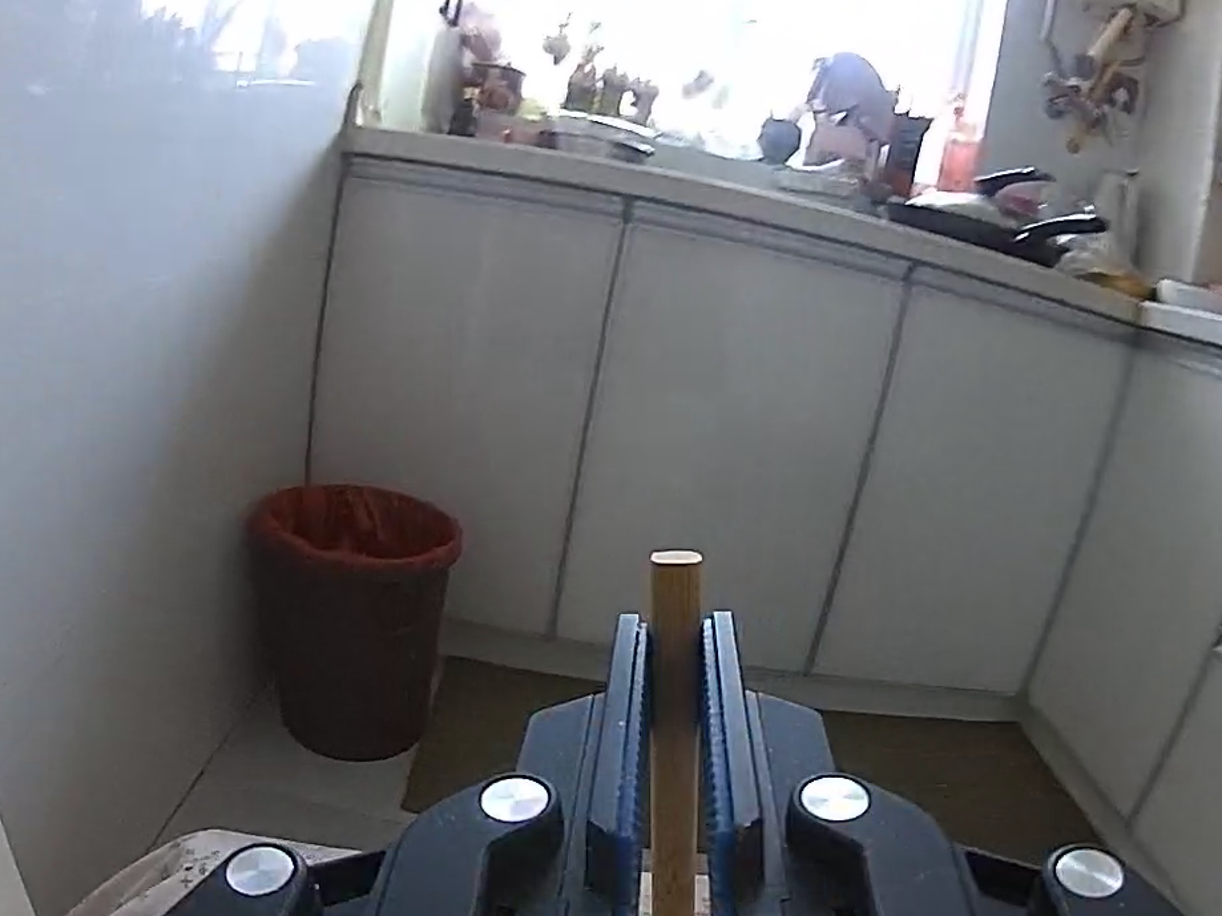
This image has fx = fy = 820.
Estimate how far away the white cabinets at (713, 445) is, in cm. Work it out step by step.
Actual size ≈ 39.8 cm
Endpoints: (589, 422), (861, 473)
Size in the image = √((861 − 589)² + (473 − 422)²) = 277 px
Distance = focal length × actual size / size in the image = 820 × 39.8 / 277 = 117.8 cm
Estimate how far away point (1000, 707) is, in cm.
131.6
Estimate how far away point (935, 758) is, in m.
1.211
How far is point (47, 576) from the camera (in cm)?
49.8
